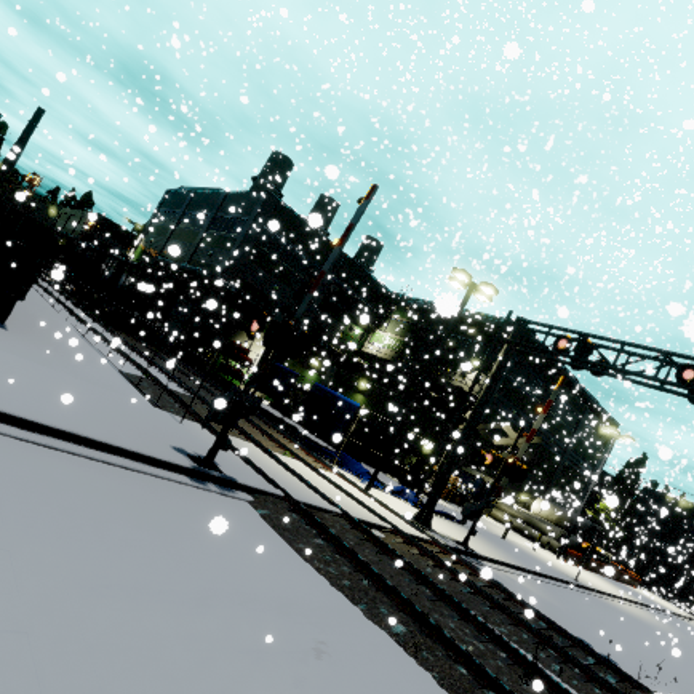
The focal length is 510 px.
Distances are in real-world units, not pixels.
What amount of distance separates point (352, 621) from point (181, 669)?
3600mm

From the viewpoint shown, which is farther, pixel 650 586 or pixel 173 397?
pixel 650 586

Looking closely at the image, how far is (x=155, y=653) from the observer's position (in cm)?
492

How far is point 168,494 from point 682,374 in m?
13.8

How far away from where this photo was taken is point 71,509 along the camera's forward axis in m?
7.19

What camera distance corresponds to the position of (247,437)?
18666 millimetres

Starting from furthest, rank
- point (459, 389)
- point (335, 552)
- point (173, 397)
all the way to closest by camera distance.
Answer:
point (459, 389)
point (173, 397)
point (335, 552)

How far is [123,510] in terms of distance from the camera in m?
7.97

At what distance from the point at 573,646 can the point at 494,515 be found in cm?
3058

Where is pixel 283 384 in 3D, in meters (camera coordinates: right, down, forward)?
(-3.40, 2.27, 29.14)

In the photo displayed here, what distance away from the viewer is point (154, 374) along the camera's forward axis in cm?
2339

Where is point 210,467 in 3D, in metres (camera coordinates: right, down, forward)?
(-3.03, 2.79, 11.72)

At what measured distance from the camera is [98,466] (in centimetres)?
940

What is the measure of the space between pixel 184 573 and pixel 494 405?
36141 millimetres

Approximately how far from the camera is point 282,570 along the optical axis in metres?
8.56

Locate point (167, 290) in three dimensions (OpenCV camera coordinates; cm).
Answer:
(-1301, -391, 3970)

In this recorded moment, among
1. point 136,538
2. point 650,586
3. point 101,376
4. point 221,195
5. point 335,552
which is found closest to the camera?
point 136,538

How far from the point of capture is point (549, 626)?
1291 centimetres

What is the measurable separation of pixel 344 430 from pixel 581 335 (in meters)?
11.9

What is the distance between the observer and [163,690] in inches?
175

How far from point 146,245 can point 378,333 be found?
27.6 m

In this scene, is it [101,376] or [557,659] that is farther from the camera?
[101,376]

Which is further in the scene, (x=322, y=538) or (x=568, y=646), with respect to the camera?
(x=568, y=646)
